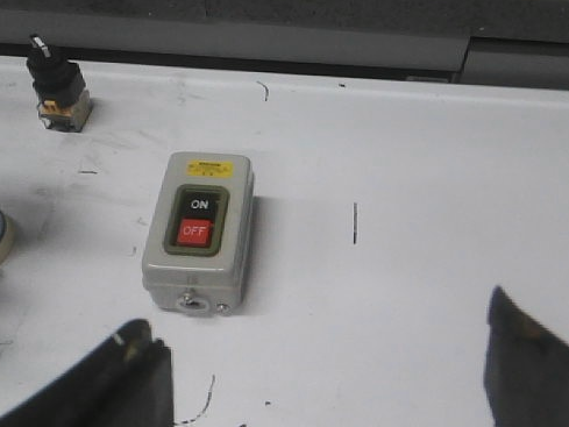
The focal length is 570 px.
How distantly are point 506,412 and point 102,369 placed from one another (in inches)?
2.77

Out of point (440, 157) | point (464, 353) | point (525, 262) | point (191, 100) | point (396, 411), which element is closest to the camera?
point (396, 411)

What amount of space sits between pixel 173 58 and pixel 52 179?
0.538ft

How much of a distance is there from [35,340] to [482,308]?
283 mm

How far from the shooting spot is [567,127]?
47.8 centimetres

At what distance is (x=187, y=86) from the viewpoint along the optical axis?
509 millimetres

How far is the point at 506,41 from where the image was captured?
1.580 ft

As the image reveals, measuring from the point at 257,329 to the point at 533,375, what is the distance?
11.19 inches

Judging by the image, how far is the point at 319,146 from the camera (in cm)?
46.6

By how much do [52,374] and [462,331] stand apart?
25.1 centimetres

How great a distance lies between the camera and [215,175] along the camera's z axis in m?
0.377

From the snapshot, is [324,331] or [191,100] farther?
[191,100]

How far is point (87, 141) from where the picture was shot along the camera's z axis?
46.8cm

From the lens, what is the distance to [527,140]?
469 mm

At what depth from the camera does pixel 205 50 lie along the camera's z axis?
52.1 centimetres

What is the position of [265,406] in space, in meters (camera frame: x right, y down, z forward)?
(-0.011, 0.112, 0.337)

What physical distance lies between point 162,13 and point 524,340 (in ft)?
1.456

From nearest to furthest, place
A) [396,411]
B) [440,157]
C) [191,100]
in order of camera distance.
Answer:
[396,411] → [440,157] → [191,100]

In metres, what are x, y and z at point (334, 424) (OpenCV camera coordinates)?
(0.029, 0.120, 0.330)

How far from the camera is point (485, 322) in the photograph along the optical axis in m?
0.368

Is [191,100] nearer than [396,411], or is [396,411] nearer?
[396,411]

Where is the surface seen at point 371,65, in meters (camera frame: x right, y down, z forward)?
(0.080, -0.135, 0.518)
